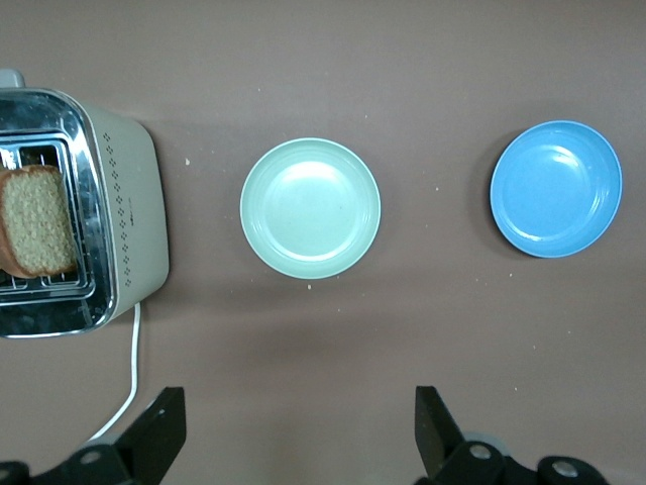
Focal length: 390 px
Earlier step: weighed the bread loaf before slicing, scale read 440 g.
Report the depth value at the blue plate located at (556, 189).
About 22.9 inches.
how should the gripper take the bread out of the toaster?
Pinch gently, lift straight out
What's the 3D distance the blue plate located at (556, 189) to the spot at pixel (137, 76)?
Roughly 24.7 inches.
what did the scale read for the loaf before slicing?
The scale read 440 g.
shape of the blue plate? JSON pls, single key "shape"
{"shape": "round"}
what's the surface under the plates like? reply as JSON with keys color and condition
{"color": "grayish brown", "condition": "scattered with small light specks"}
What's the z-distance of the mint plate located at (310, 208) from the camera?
Around 22.5 inches.
